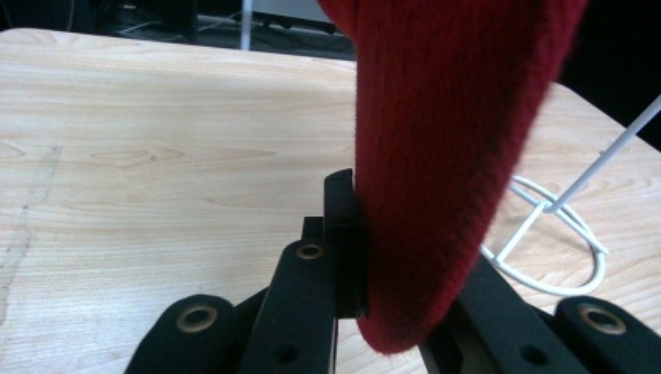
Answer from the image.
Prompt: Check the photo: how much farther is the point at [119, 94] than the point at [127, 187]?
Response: 2.7in.

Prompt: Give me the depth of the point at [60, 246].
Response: 7.3in.

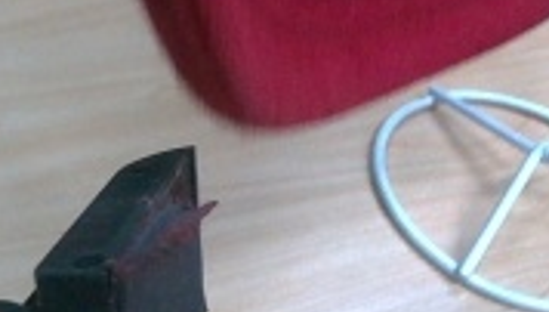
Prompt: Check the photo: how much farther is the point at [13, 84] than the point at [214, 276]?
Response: 2.2in.

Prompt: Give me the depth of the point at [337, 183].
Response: 11.2in.

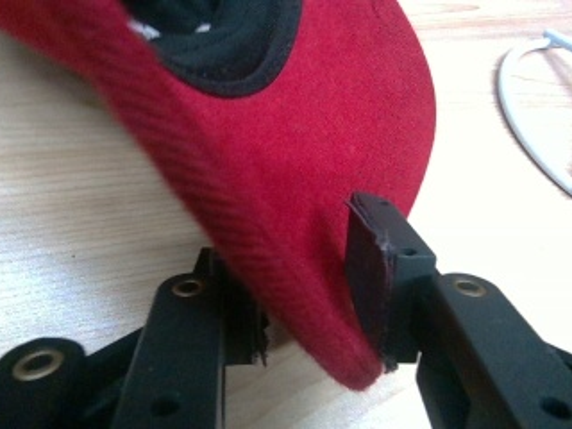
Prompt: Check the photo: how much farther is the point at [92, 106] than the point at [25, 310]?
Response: 1.6in.

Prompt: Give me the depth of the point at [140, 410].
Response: 1.9in.

